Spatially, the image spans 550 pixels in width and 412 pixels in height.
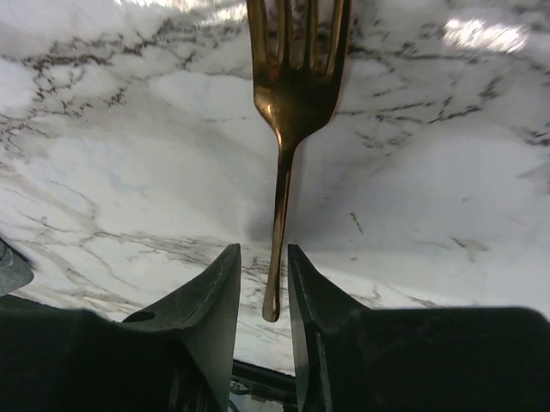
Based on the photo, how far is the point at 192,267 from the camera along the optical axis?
197 millimetres

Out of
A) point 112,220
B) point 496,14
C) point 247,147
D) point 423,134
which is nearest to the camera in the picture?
point 496,14

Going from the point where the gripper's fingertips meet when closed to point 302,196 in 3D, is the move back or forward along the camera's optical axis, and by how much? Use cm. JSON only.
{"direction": "back", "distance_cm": 2.3}

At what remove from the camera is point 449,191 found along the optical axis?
0.107 meters

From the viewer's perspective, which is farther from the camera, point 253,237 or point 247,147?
point 253,237

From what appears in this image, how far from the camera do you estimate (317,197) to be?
0.124m

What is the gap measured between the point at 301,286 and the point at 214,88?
0.206ft

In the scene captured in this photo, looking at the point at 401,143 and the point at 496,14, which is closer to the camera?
the point at 496,14

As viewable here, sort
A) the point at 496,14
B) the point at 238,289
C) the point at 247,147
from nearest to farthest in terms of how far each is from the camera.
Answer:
the point at 496,14, the point at 247,147, the point at 238,289

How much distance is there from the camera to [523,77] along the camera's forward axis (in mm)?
76

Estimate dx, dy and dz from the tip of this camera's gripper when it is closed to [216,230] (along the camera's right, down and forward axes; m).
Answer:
(-0.023, -0.009, 0.010)

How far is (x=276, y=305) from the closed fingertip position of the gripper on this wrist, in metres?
0.064

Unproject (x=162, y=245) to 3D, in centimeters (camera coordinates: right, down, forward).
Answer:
(-6.3, 2.1, 18.6)

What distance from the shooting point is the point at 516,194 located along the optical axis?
0.101 m

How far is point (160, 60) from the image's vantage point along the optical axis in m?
0.097

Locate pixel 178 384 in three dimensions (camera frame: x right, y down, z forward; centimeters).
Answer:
(-1.8, 3.3, 6.1)

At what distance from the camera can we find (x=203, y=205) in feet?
0.480

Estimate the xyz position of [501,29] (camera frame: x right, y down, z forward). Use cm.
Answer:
(4.7, -3.7, 7.0)

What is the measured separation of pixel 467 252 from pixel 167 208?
12.7 cm

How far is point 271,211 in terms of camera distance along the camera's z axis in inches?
5.40

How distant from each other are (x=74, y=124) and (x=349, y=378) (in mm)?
133

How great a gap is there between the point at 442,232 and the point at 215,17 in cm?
10.1

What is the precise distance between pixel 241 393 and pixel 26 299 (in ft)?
0.887

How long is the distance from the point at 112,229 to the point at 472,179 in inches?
6.85

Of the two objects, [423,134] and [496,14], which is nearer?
[496,14]

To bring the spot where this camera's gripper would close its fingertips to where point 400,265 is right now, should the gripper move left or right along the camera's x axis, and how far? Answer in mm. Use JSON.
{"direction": "right", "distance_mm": 58}

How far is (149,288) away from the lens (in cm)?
24.4
